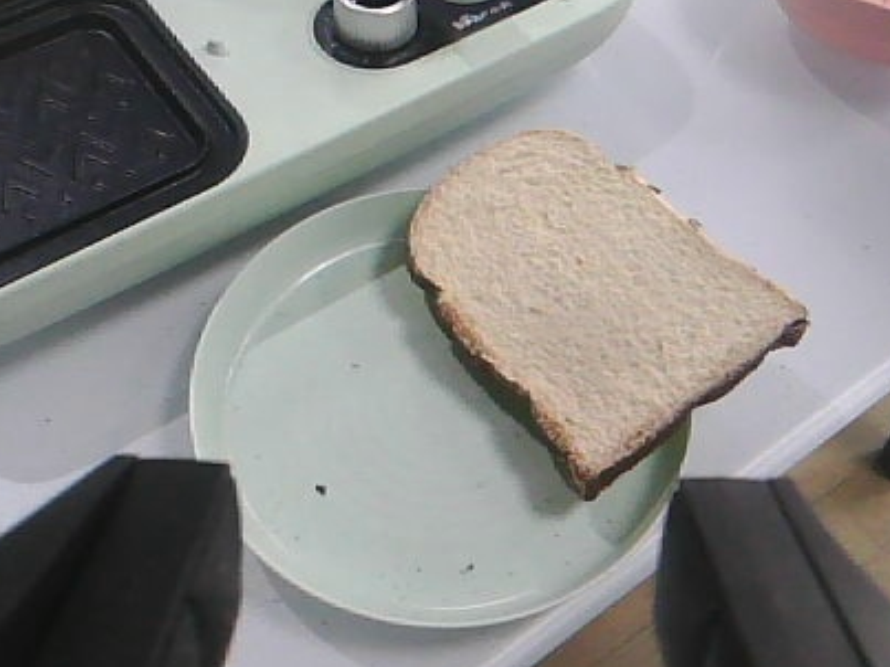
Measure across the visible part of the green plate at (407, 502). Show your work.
Actual size ≈ 17.4 cm
Opposite edges: (234, 283), (582, 584)
Size in the image = √((582 - 234)² + (584 - 283)²) = 460 px
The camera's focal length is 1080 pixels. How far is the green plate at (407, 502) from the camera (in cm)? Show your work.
Depth = focal length × actual size / size in the image = 1080 × 17.4 / 460 = 40.9 cm
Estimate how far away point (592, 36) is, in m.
0.483
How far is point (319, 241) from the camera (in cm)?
44.6
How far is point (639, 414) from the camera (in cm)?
38.5
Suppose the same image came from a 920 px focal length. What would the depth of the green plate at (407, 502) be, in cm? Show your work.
Depth = focal length × actual size / size in the image = 920 × 17.4 / 460 = 34.8 cm
